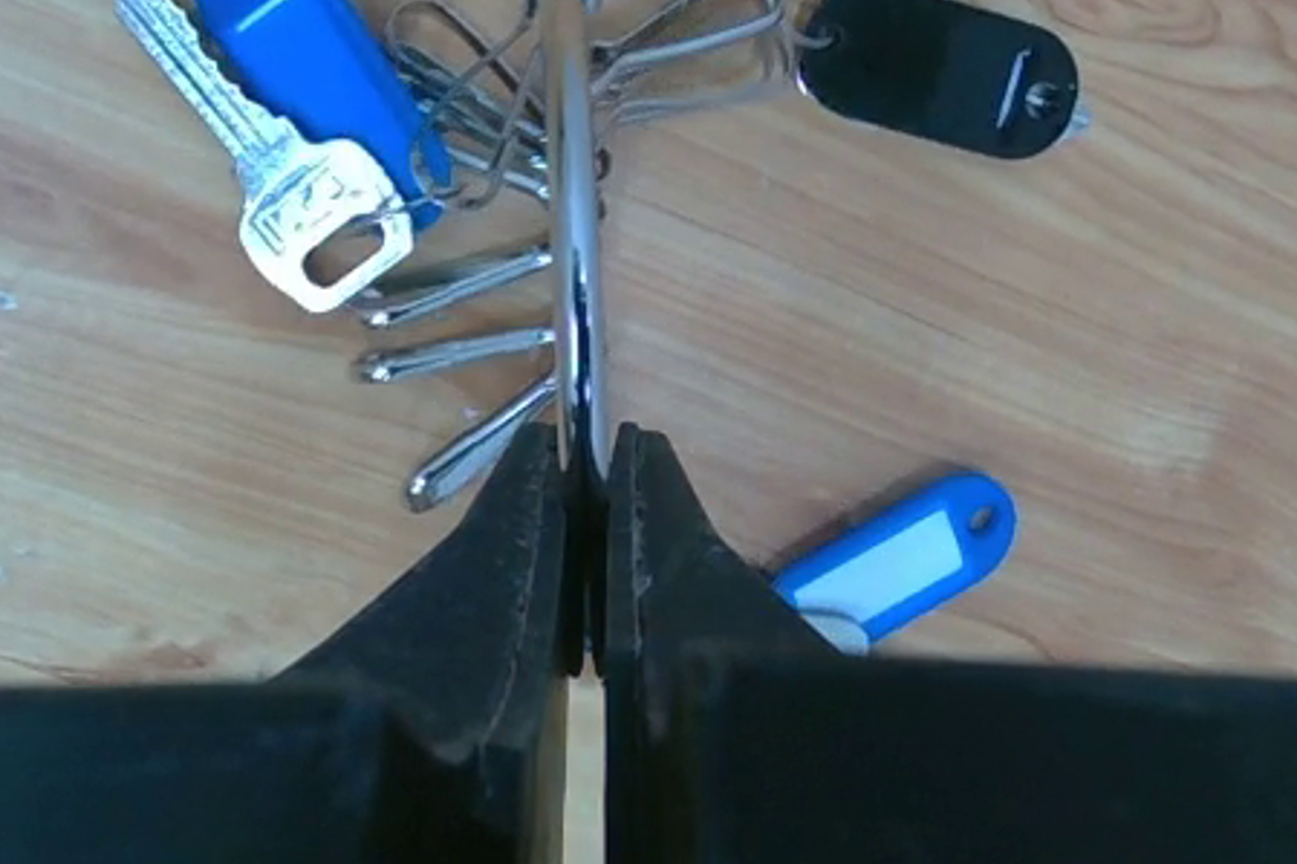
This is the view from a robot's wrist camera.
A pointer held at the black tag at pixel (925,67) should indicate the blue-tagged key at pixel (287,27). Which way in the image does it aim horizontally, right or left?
left
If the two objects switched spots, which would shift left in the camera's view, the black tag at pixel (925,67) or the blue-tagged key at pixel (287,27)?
the black tag
